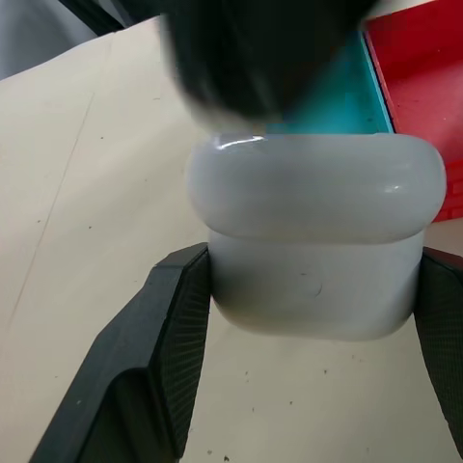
- will need to grip the white case at (313, 237), how wide is it
- Around 5.0 centimetres across.
- For this image, determine the depth of the white case at (313, 237).
- Its depth is about 8.0 centimetres.
